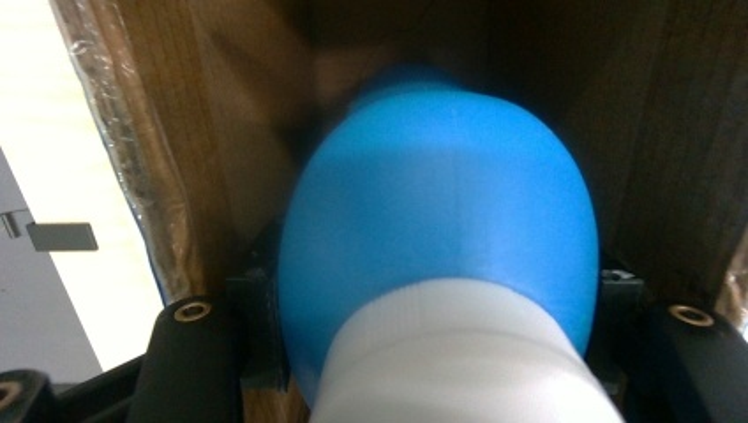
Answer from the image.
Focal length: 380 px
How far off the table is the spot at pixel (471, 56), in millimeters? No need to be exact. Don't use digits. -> Zero millimetres
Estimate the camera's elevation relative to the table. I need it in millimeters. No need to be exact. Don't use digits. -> Two hundred twenty-two millimetres
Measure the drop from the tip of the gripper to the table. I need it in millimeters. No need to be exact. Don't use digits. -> One hundred twenty millimetres
